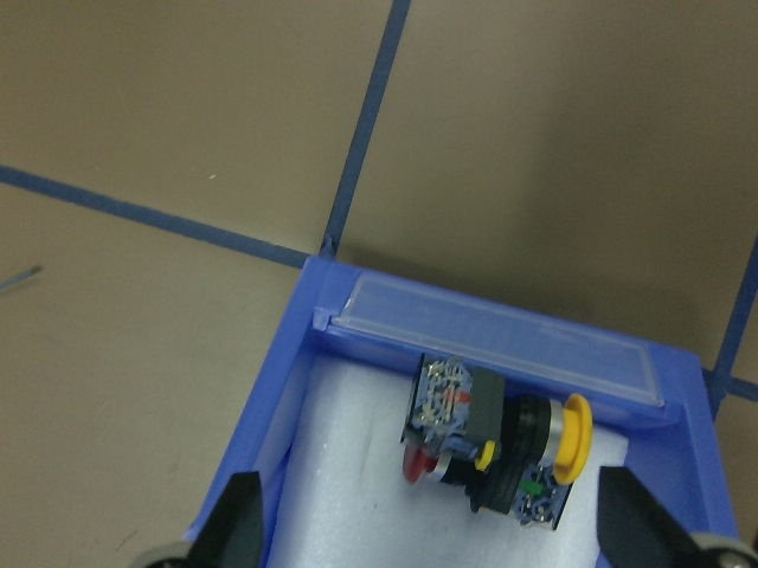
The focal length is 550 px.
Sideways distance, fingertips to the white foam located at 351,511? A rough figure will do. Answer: About 3 centimeters to the left, I think.
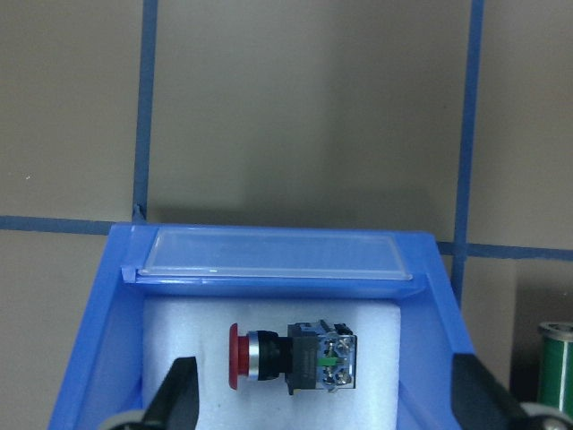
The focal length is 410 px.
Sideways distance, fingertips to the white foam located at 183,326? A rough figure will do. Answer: About 8 centimeters to the left, I think.
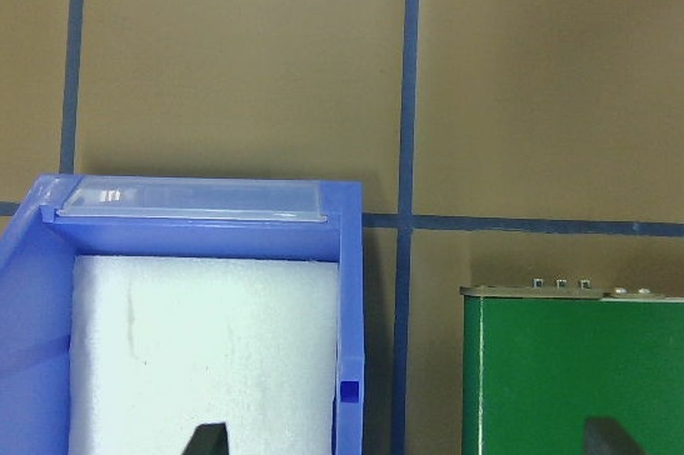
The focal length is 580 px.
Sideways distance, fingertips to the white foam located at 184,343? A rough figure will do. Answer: About 13 centimeters to the left, I think.
